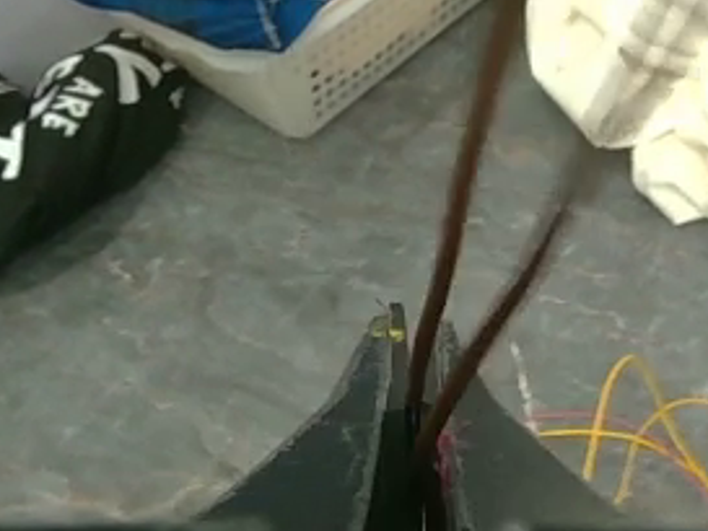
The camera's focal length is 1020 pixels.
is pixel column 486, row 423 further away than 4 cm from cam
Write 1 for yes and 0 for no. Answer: 1
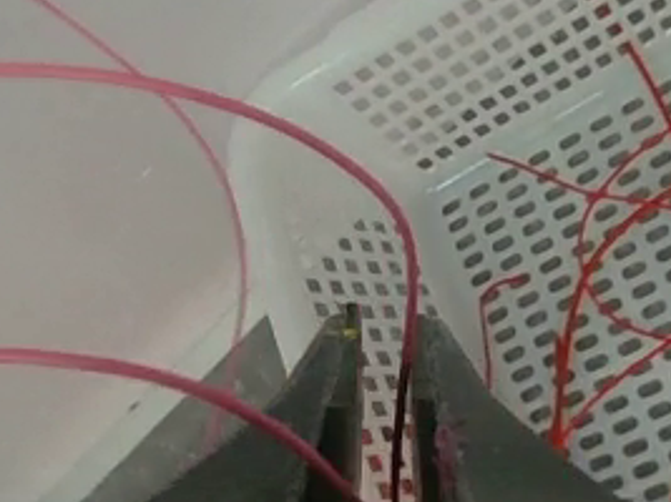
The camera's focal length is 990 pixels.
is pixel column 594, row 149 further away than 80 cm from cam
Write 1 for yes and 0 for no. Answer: 0
